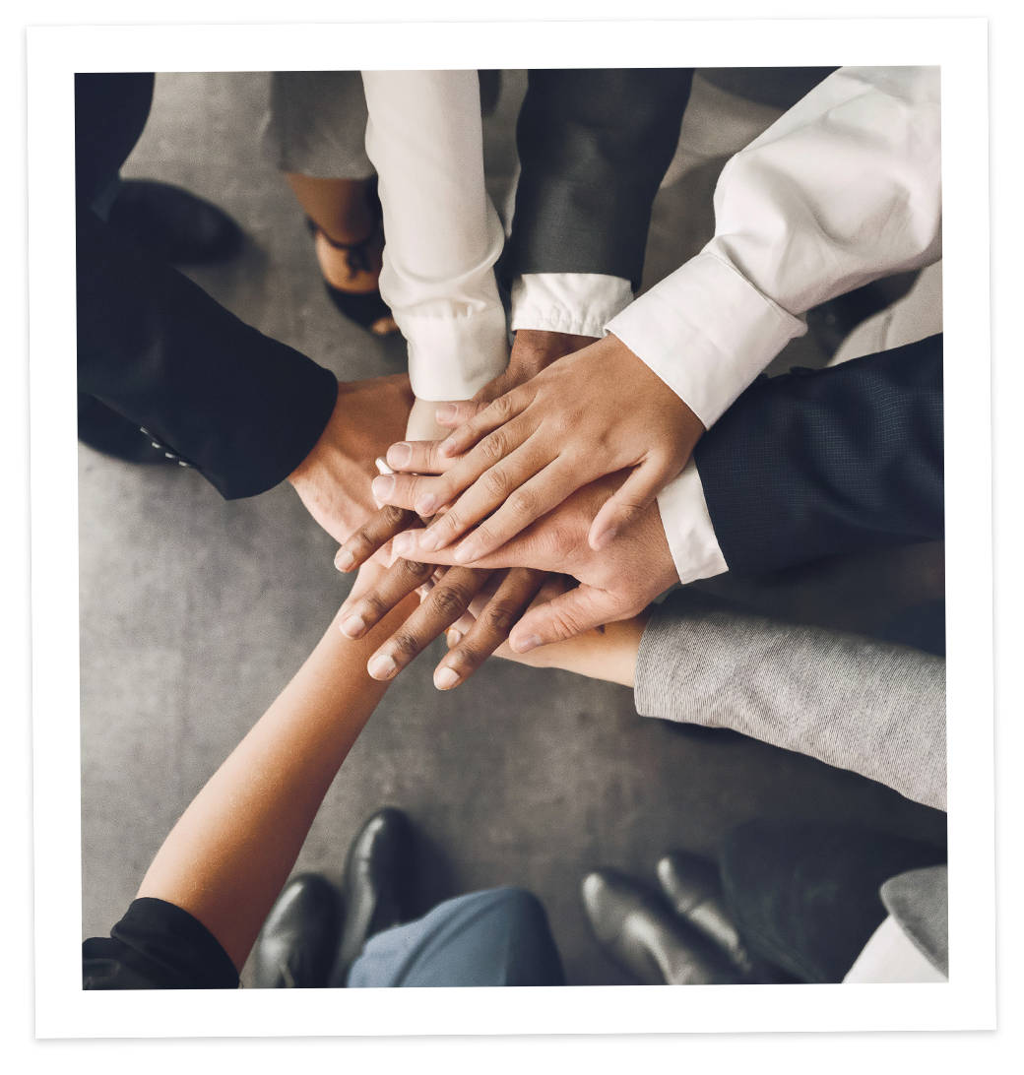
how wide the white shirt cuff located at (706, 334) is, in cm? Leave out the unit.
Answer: 11.0
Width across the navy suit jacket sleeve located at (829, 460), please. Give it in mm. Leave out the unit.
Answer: 164
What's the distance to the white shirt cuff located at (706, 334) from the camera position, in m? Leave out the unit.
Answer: 0.558
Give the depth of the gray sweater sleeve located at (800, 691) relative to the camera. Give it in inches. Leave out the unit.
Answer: 22.8
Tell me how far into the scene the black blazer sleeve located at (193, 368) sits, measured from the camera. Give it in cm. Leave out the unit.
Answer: 56.8
